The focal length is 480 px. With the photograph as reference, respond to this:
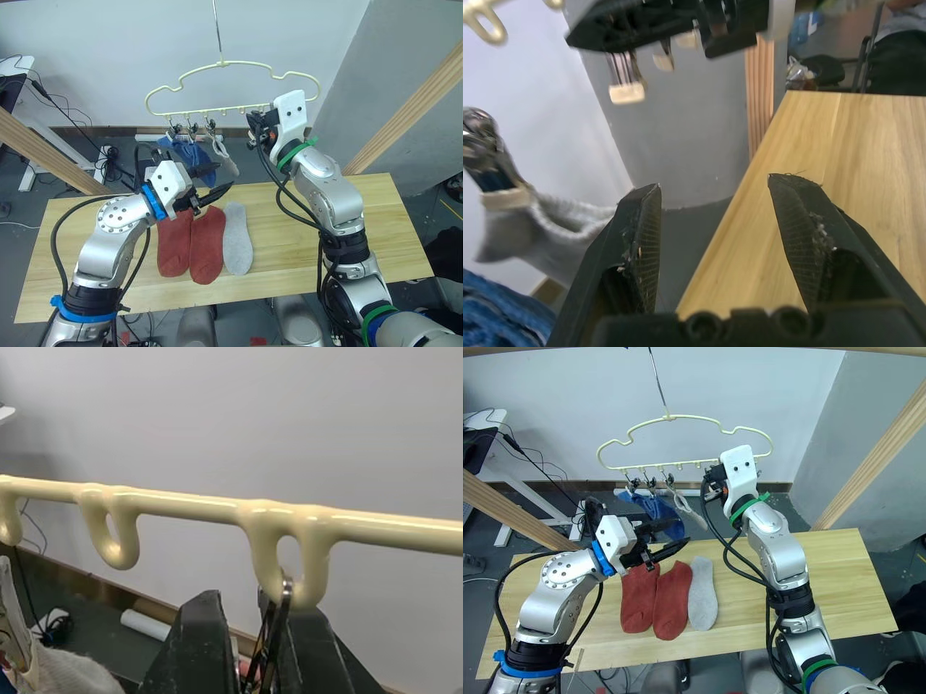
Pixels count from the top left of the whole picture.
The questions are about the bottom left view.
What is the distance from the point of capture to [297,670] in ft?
0.23

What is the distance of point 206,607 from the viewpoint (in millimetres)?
83

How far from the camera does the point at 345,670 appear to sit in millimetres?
70

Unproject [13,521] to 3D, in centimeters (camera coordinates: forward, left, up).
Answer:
(9.9, 4.7, 0.0)

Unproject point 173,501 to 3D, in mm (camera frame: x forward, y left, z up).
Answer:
(81, 10, 3)

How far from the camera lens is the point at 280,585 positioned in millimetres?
78

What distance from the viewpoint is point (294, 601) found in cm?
7.8

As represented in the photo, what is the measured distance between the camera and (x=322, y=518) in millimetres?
70

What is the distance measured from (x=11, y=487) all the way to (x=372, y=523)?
0.07 m

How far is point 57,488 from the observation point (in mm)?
89

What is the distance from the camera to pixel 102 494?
3.29 inches

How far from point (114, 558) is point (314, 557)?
4.1 cm

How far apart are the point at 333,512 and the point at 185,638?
0.03 m

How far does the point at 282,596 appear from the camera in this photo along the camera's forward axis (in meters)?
0.08

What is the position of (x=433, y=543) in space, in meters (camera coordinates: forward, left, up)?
(0.065, -0.027, -0.003)
